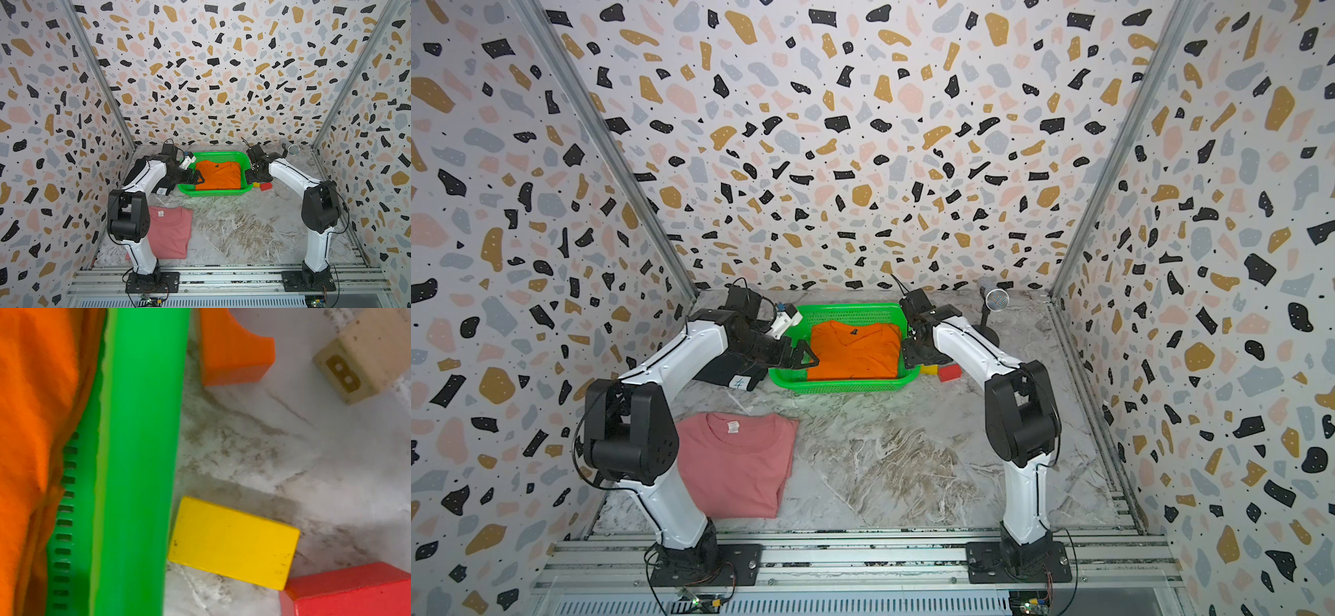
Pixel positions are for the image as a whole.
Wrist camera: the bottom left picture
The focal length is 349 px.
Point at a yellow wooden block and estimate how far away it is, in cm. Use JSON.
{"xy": [232, 543], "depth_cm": 16.5}
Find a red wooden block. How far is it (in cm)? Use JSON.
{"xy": [352, 610], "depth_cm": 15.6}
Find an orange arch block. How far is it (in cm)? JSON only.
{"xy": [217, 337], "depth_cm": 14.2}
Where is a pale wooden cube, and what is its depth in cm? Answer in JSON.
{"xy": [372, 346], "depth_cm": 14.6}
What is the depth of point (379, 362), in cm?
14.7
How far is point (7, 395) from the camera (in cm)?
13.0
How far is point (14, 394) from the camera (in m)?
0.130
